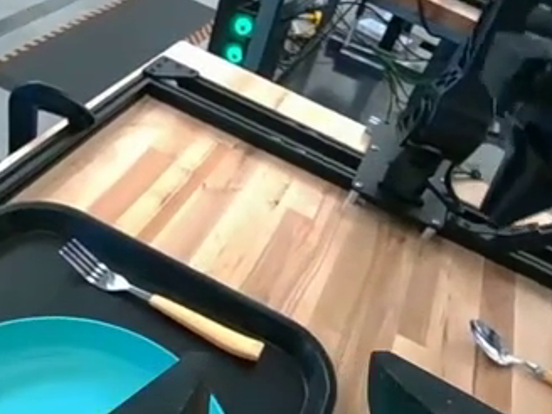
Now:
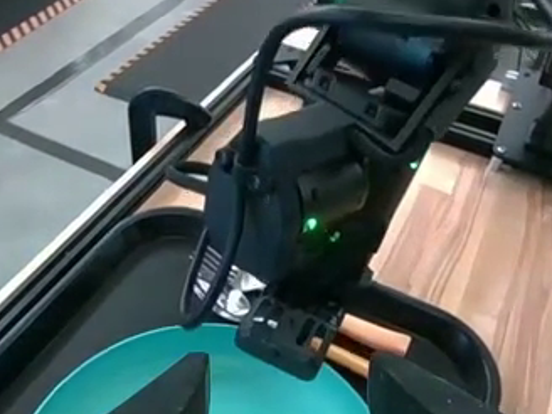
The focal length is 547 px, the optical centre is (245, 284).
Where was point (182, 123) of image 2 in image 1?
[65, 121]
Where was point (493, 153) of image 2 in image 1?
[352, 187]
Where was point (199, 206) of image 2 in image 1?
[74, 204]
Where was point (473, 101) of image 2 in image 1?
[341, 139]
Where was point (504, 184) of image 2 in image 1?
[358, 215]
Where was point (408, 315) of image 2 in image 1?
[264, 324]
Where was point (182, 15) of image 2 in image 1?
[78, 14]
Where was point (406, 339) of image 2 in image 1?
[260, 345]
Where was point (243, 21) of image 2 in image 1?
[140, 29]
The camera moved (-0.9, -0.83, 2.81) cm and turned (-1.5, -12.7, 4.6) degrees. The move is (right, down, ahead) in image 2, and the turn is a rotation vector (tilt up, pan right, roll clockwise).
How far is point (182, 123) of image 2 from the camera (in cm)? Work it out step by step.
Same point in image 1: (65, 121)
Lens distortion: small
Corrected for the turn = (65, 121) rotated by (1.5, 12.7, -4.6) degrees = (179, 123)
Parallax in x = 179 - 182 = -3 px, too small to triangulate
Depth by eye ≈ 62.1 cm
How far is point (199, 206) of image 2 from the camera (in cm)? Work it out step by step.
Same point in image 1: (74, 204)
Lens distortion: small
Corrected for the turn = (74, 204) rotated by (1.5, 12.7, -4.6) degrees = (194, 202)
Parallax in x = 194 - 199 = -5 px, too small to triangulate
Depth by eye ≈ 55.5 cm
